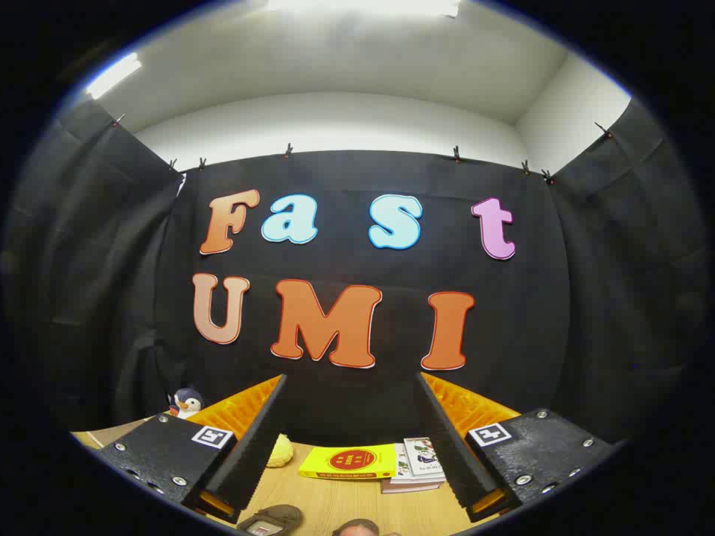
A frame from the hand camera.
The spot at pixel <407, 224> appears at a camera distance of 33 in.
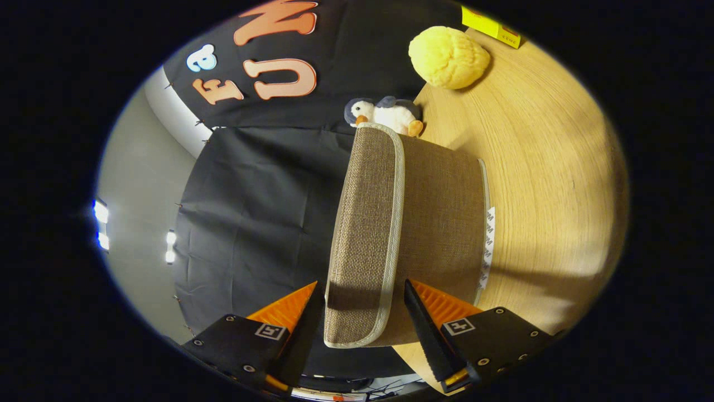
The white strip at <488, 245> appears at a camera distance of 7 in.
